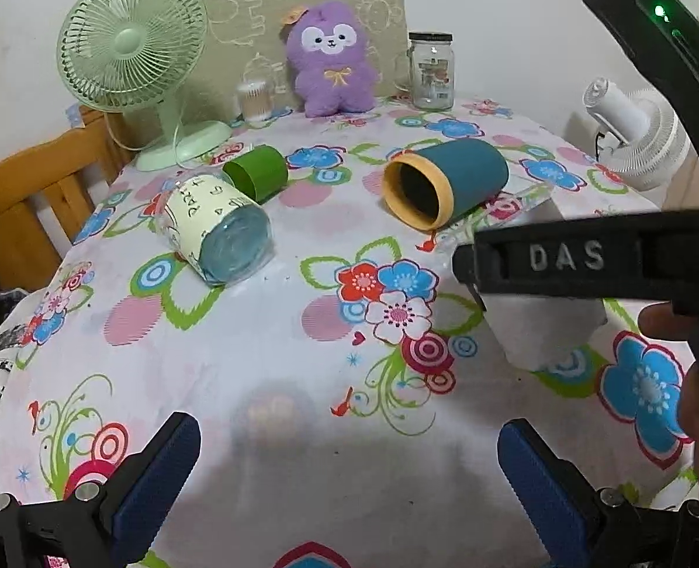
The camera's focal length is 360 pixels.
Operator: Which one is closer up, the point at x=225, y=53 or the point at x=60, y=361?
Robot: The point at x=60, y=361 is nearer.
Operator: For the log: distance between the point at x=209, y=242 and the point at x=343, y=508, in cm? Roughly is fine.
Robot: Straight line: 18 cm.
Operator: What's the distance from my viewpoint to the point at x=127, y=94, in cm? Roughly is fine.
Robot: It's roughly 37 cm from the lens.
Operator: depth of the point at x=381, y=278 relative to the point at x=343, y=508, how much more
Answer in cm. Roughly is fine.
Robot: It's 11 cm deeper.
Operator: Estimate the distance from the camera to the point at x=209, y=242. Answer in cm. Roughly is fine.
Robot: Looks like 22 cm.
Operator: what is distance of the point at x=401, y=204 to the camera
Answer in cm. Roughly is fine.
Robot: Around 30 cm.
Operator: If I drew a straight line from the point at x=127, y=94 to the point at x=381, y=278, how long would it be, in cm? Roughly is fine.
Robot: About 43 cm, straight-line.
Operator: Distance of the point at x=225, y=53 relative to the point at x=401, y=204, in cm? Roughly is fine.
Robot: About 51 cm.
